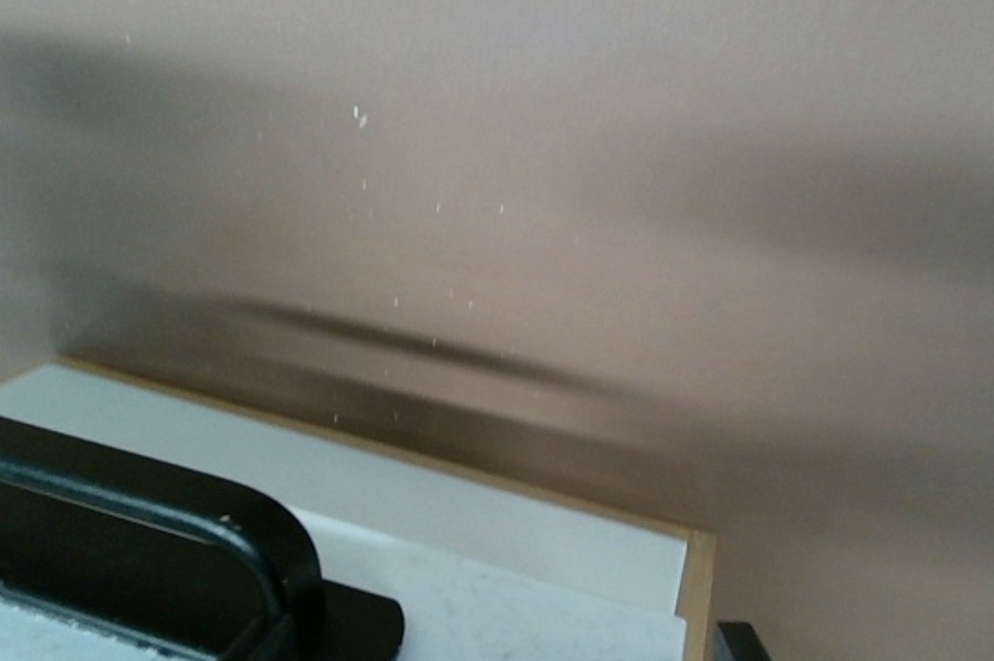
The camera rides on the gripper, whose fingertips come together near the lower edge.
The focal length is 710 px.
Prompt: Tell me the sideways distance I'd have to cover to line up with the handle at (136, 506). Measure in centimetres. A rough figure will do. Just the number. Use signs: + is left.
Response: +8

